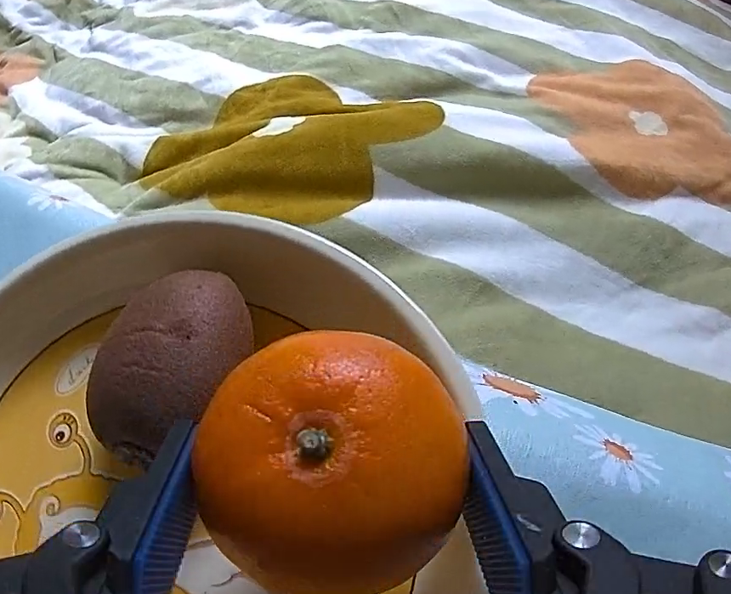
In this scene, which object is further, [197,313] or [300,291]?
[300,291]

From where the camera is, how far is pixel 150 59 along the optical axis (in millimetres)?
617

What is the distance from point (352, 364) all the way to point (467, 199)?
37.5 cm

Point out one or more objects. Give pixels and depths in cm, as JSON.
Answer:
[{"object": "kiwi", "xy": [167, 369], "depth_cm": 13.3}]

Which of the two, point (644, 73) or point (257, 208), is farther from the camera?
point (644, 73)

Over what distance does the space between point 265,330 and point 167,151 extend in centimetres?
42.0

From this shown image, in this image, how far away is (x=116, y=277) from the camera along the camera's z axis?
17.5cm

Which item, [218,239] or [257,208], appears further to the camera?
[257,208]

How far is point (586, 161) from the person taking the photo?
1.494ft

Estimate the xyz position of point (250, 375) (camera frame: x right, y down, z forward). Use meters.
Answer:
(-0.022, 0.015, 0.100)

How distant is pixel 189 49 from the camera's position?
0.620 meters

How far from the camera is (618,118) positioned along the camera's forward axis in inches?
20.07

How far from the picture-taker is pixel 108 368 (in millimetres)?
135

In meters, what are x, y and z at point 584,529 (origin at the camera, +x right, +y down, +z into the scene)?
(0.038, 0.039, 0.077)

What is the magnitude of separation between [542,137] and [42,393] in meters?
0.466

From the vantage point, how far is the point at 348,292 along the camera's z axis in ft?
0.521

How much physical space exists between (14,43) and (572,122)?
2.956 feet

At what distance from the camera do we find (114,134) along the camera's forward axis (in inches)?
21.21
